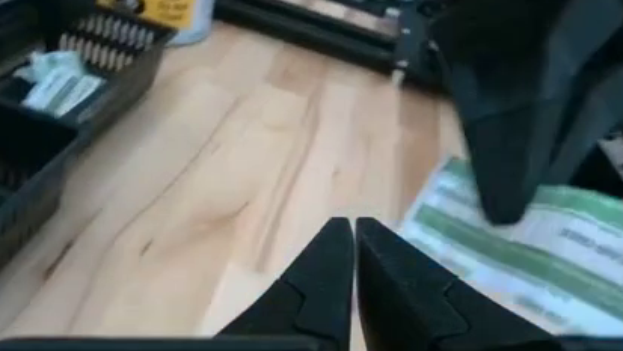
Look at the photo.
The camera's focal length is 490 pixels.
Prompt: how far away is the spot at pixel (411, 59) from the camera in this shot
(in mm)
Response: 522 millimeters

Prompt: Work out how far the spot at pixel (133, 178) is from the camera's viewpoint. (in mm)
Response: 311 millimeters

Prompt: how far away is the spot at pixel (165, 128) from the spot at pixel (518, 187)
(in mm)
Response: 279 millimeters

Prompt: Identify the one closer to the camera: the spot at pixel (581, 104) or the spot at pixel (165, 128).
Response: the spot at pixel (581, 104)

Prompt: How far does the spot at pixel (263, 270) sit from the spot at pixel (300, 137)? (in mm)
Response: 146 millimeters

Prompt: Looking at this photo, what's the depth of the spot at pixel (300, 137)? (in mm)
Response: 397 millimeters

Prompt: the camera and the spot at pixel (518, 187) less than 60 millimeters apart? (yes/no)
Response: no

